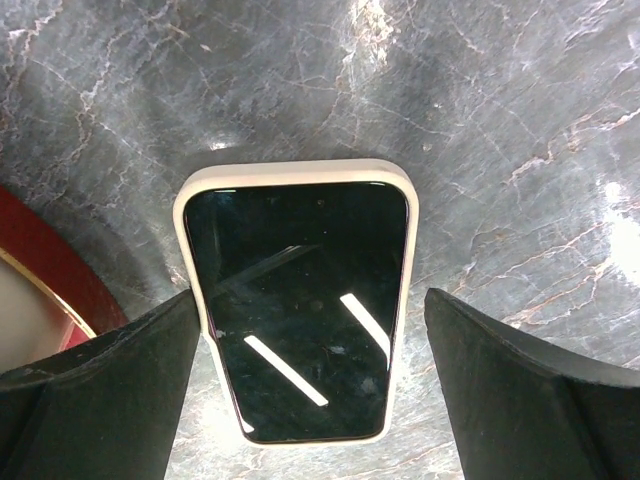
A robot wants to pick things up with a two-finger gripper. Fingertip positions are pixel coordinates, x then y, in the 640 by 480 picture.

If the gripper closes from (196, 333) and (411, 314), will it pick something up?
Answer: Yes

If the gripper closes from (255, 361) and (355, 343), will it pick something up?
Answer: No

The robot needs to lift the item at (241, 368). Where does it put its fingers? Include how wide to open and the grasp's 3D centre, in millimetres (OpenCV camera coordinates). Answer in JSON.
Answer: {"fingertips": [[196, 339], [411, 326]], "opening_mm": 90, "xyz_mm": [-6, 38, 163]}

